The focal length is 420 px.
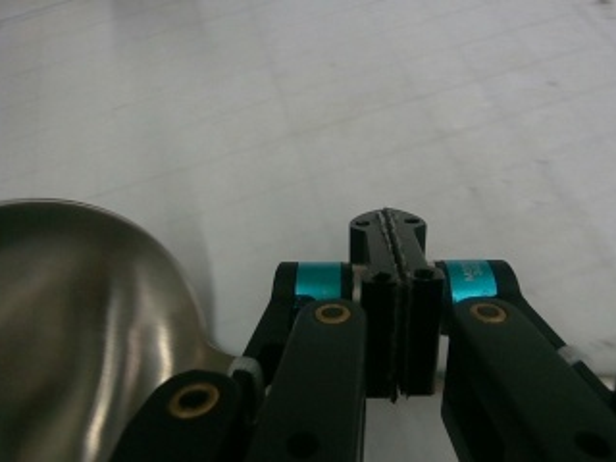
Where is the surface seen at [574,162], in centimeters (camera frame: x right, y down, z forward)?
(8.5, -2.2, 12.7)

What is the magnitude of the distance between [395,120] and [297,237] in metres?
0.056

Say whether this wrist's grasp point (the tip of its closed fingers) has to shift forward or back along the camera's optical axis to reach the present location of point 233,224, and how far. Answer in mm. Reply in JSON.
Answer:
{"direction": "forward", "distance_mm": 25}

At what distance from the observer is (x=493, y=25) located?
16.1 cm

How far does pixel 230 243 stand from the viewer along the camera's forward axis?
0.134m

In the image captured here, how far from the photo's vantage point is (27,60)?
7.53 inches

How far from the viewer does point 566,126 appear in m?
0.134

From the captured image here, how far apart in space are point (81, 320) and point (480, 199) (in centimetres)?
11.2

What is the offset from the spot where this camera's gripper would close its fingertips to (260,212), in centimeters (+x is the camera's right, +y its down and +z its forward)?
(-3.2, -1.2, 2.5)

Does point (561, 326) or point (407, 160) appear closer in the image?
point (561, 326)

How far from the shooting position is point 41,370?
0.098m

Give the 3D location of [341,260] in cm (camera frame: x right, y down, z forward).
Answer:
(1.0, 0.9, 12.5)

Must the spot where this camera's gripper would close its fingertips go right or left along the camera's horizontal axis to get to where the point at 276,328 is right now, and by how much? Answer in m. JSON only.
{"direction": "left", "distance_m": 0.023}

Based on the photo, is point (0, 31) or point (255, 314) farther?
point (0, 31)

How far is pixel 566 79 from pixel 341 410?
0.493 feet

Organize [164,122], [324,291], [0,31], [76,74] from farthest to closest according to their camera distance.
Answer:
[0,31], [76,74], [164,122], [324,291]

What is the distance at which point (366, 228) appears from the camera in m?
0.089

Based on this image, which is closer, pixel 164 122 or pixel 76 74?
pixel 164 122

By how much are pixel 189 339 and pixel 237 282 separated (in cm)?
3.0

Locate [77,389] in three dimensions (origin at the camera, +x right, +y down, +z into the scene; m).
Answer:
(-0.050, 0.034, 0.094)

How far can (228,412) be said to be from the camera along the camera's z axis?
5.1 centimetres

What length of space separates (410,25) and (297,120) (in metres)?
0.065

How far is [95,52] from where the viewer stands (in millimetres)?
188

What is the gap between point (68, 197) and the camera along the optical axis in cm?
15.3

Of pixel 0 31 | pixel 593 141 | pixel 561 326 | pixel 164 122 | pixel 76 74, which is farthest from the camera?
pixel 0 31

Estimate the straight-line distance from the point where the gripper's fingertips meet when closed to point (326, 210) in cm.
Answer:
2.8

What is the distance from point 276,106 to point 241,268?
0.213 feet
